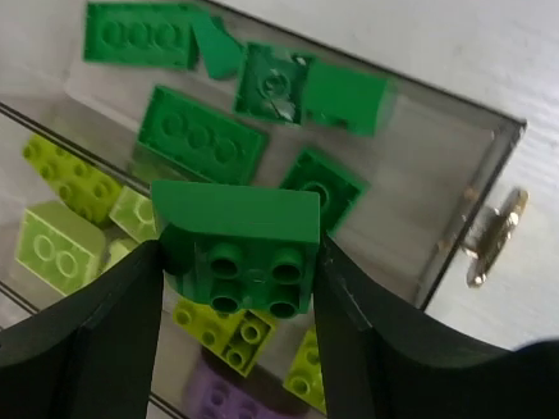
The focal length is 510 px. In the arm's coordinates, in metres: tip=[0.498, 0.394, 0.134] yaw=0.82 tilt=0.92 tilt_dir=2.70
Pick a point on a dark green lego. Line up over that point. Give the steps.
Dark green lego: pixel (242, 245)
Going straight down, the gripper lands at: (239, 249)
Offset right in the image ≈ 0.007 m
Offset up in the image ≈ 0.004 m
Image right, in the arm's axes = (cos(yaw), sin(yaw)) = (cos(0.82), sin(0.82)) = (0.682, 0.731)
Image up, in the arm's axes = (-sin(yaw), cos(yaw)) = (-0.731, 0.682)
Move = offset right × image right + offset up × image up = 0.007 × (0.682, 0.731) + 0.004 × (-0.731, 0.682) = (0.002, 0.008) m
New position = tip + move = (0.498, 0.394) + (0.002, 0.008) = (0.500, 0.402) m
Length of the move = √(0.002² + 0.008²) = 0.008 m
Lined up to begin with (within 0.02 m)? 0.008 < 0.02, so yes
